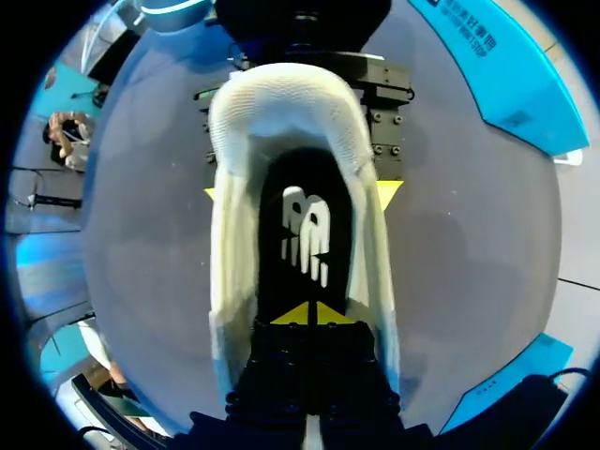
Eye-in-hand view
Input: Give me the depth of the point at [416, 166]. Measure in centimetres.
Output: around 15.4 cm
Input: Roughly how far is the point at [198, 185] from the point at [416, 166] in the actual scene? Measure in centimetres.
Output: around 19.9 cm
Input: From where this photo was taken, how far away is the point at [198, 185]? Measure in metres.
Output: around 0.155 m
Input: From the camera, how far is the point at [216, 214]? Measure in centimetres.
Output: around 7.0 cm
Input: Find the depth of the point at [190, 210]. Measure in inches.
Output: around 6.1 in
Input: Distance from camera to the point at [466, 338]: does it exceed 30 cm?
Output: no
